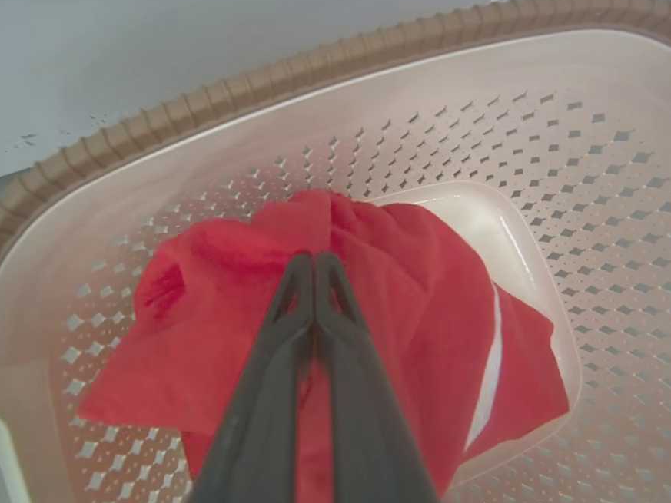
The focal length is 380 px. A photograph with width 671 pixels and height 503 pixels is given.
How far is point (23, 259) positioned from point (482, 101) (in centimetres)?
18.4

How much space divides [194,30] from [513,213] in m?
0.23

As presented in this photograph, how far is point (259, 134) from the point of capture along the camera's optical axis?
0.451ft

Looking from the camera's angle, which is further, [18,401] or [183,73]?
[183,73]

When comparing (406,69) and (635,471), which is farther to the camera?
(635,471)

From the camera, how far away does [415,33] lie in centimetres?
12.1

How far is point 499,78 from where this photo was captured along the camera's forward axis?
0.502ft

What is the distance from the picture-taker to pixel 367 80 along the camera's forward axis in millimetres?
130

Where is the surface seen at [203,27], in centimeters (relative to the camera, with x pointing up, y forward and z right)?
(9.8, 16.0, -5.8)

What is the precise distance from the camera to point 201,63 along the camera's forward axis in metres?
0.18

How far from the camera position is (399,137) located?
0.18m

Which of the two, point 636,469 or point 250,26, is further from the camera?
point 636,469

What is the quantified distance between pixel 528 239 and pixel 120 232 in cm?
25.9

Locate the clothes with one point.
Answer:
(202, 321)

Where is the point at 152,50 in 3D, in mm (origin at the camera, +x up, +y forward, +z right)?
(92, 165, -83)

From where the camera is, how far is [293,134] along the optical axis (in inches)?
5.72

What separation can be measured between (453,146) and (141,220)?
159 mm

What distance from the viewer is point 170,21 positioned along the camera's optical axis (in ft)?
0.49
